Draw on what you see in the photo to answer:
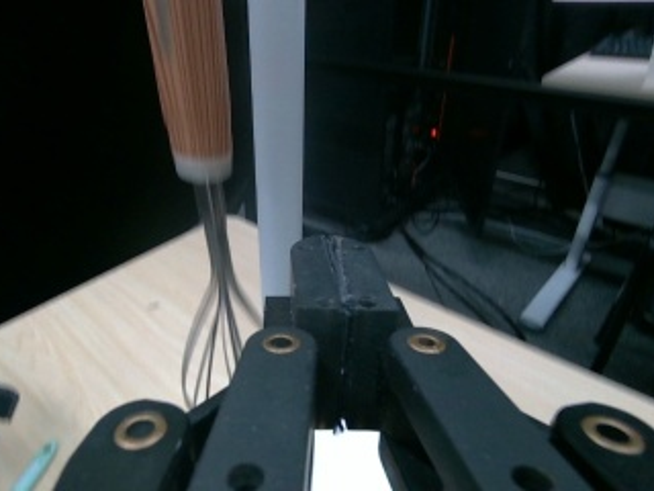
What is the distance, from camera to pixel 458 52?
185.4 centimetres

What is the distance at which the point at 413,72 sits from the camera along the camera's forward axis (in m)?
1.104

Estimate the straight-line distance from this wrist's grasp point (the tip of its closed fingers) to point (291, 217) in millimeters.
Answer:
68

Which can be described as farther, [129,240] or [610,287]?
[610,287]

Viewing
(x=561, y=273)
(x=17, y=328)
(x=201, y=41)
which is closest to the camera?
(x=201, y=41)

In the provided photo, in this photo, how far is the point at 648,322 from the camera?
87.2 cm

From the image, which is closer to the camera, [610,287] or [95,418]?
[95,418]

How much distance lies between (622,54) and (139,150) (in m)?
1.397

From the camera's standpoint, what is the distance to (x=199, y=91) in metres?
0.120

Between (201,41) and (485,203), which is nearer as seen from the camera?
(201,41)

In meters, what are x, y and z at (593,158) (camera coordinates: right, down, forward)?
(1.004, -0.330, 1.770)

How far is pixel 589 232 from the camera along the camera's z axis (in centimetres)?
152.0

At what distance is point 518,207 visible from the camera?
2113 mm

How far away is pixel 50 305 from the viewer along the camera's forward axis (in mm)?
529

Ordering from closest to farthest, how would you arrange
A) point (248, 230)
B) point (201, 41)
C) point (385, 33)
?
point (201, 41)
point (248, 230)
point (385, 33)

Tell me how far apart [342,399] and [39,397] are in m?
0.454

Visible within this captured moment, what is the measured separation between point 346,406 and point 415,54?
81.43 inches

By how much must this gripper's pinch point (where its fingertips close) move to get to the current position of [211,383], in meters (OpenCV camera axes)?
(-0.114, 0.129, 0.321)

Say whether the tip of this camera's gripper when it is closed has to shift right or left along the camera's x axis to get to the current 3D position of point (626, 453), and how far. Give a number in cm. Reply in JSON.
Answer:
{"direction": "right", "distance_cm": 3.5}

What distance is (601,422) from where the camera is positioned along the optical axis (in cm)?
5.8

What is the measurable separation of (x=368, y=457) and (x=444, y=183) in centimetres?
193.3

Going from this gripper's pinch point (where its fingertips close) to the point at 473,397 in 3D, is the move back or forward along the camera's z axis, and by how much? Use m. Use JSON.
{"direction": "back", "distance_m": 0.053}

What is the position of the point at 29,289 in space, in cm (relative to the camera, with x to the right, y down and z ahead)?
(-85.8, 12.7, 120.0)

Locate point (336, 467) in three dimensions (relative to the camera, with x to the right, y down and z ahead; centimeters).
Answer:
(0.7, 17.6, 35.2)

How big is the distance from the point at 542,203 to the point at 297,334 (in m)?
2.284

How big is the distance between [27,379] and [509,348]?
1.660 ft

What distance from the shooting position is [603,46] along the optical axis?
1.283 metres
